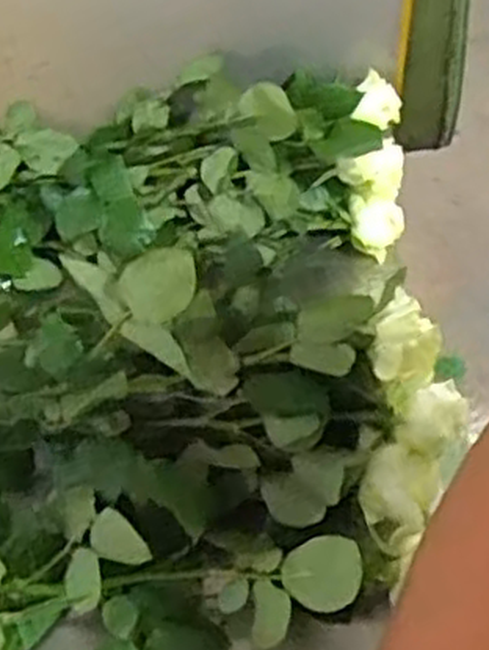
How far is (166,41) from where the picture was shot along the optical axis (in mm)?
778

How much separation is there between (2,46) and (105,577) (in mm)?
468

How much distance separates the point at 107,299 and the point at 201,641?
234 millimetres

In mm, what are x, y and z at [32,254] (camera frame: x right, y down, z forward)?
(-197, -66, 830)

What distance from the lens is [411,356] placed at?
622 millimetres

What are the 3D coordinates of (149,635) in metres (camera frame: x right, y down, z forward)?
(-0.061, 0.196, 0.588)

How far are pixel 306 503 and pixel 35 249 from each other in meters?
0.368

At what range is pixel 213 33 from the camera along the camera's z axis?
0.769m

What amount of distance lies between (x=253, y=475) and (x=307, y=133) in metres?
0.303

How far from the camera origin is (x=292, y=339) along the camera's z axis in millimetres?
636

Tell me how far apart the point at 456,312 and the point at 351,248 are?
92.6 cm

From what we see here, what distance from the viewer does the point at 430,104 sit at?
32.20 inches

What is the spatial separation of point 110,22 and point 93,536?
1.420 feet

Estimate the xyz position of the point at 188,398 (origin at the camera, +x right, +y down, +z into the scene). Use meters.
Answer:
(-0.040, 0.051, 0.644)

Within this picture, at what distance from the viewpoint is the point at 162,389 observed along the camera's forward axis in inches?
25.33

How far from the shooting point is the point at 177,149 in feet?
2.641

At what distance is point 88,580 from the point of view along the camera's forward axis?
59.1 centimetres

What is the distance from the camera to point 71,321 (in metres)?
0.761
